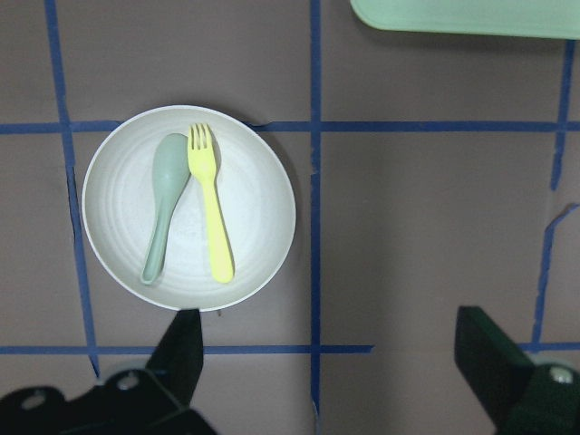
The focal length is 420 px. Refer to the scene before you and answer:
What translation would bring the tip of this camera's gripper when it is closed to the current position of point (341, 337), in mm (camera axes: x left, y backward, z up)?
(-36, -301, -93)

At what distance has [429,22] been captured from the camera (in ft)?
1.269

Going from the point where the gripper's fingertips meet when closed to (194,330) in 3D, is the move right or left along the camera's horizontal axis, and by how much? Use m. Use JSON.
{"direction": "left", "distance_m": 0.044}

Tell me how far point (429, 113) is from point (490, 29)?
0.299 feet

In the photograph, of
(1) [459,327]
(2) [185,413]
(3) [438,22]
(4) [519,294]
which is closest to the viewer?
(2) [185,413]

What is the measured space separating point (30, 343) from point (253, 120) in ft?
1.108

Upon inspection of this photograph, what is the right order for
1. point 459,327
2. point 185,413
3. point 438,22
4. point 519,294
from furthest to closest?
point 519,294, point 438,22, point 459,327, point 185,413

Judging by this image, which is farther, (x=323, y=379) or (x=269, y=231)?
(x=323, y=379)

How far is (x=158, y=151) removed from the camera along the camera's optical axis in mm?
399

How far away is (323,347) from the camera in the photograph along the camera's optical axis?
18.19 inches

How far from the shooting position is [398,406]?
18.89 inches

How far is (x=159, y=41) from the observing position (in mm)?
389

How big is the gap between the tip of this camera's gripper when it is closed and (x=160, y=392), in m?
0.075

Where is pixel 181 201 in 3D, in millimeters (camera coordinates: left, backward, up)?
(115, -422, 14)

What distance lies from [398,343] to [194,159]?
29.0 cm

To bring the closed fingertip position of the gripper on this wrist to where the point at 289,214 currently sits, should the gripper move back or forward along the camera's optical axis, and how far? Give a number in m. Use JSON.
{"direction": "forward", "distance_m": 0.256}

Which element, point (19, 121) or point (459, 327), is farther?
point (19, 121)

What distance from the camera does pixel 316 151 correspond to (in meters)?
0.415

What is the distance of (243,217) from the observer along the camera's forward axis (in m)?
0.426

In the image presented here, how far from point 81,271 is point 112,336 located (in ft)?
0.258

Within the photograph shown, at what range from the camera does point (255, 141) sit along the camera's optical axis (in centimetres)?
39.5

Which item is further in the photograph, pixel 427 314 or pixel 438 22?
pixel 427 314

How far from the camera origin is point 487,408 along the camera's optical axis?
0.121 meters

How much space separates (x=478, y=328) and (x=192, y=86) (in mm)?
349

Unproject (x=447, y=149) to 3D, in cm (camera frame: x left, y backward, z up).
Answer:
(-14.7, -41.5, 6.5)

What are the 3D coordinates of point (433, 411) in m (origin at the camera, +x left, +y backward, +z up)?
(-0.155, -0.482, -0.224)

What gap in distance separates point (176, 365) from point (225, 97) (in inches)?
12.88
